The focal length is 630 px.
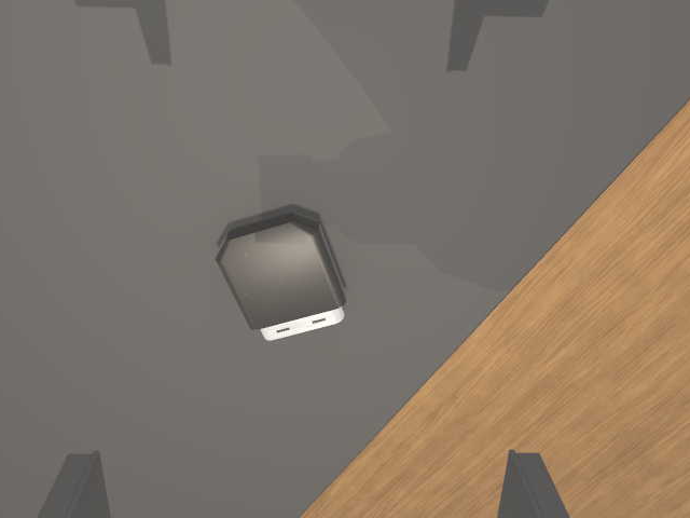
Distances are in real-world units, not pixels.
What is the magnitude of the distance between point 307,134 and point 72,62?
0.074 metres

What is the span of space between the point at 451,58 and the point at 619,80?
0.172ft

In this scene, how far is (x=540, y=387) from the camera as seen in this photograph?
4.975 ft

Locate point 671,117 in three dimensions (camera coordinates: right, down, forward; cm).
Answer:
(10.3, -4.5, 20.3)

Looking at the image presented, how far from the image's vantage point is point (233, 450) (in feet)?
0.921

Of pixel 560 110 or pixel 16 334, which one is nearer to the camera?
pixel 560 110

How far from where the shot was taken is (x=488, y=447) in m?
1.624

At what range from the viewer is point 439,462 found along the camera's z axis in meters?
1.650

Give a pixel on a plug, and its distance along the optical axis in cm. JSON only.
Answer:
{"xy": [283, 275], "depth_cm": 21.8}

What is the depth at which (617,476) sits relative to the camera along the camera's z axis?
1700 mm

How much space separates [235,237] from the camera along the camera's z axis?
0.694ft

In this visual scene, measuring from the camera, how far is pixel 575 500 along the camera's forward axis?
1749 mm

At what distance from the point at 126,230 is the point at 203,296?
0.037 metres

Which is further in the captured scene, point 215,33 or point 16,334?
point 16,334

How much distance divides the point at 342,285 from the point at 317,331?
0.089 ft

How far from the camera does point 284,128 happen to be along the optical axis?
200mm

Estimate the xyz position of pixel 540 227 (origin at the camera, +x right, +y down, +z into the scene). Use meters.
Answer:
(0.068, -0.011, 0.223)
